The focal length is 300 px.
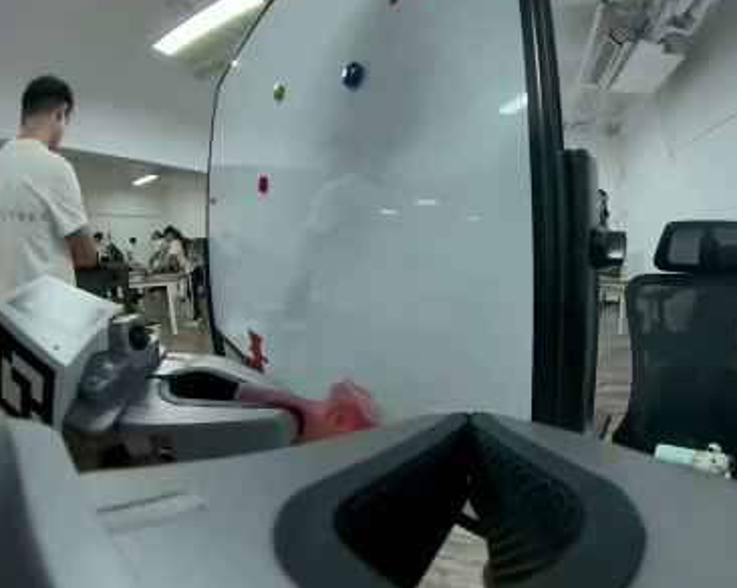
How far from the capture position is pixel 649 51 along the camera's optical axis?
1.47 meters

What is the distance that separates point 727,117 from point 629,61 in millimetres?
1206

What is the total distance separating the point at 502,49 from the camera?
178 millimetres

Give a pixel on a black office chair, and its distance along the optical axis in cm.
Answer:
[727,319], 46.5 cm

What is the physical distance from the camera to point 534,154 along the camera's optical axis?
173mm

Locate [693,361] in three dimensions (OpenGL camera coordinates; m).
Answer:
(0.927, -0.244, -0.557)

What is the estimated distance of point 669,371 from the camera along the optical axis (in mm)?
625

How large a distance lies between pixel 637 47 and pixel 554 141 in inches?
134.55

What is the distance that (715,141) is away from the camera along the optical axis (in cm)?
134.1

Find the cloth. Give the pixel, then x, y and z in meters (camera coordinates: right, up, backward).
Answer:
(339, 405), at (-0.021, -0.072, -0.199)

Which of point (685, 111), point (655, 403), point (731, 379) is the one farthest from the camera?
point (685, 111)

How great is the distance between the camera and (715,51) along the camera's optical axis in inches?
37.97

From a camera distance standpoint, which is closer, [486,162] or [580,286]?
[580,286]

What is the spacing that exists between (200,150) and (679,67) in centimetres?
659.4

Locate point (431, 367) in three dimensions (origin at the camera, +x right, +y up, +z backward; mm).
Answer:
(60, -73, -294)

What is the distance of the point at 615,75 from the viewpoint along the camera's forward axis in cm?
212.0

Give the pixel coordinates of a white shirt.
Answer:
(23, 218)

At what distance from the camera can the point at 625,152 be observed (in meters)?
3.64

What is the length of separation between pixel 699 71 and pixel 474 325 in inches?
152.59

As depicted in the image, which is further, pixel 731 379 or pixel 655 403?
pixel 655 403
